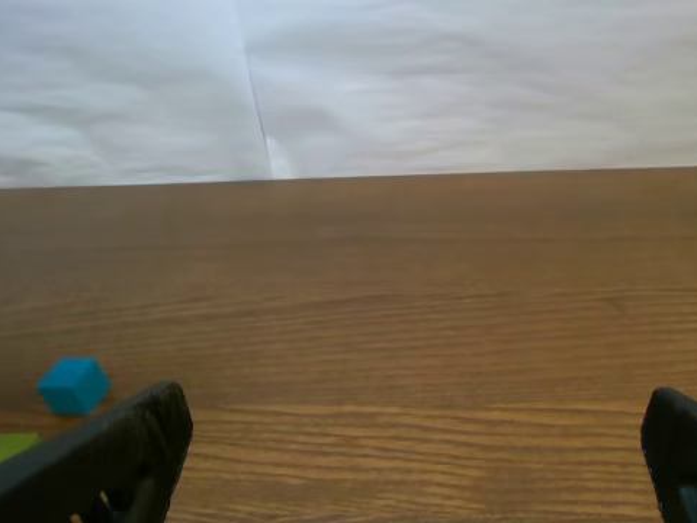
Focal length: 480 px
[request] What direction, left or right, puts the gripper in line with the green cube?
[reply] left
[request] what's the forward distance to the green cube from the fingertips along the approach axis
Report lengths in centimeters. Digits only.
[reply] 11.0
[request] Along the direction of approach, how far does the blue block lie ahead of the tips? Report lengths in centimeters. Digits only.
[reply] 15.9
